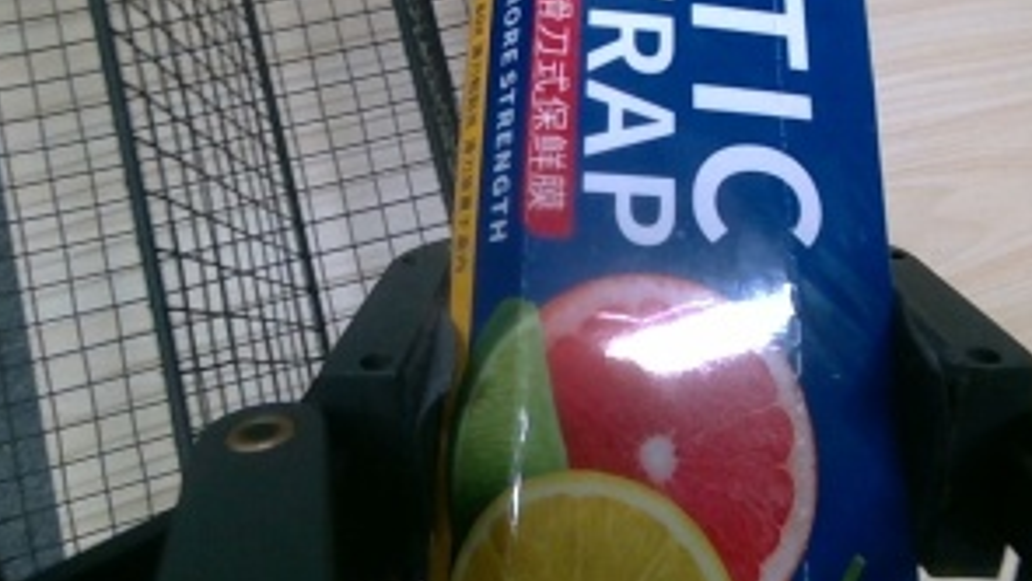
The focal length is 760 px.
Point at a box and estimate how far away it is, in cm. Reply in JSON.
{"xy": [673, 523], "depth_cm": 7.4}
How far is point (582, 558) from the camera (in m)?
0.073
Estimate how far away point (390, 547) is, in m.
0.075
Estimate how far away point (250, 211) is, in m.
0.320
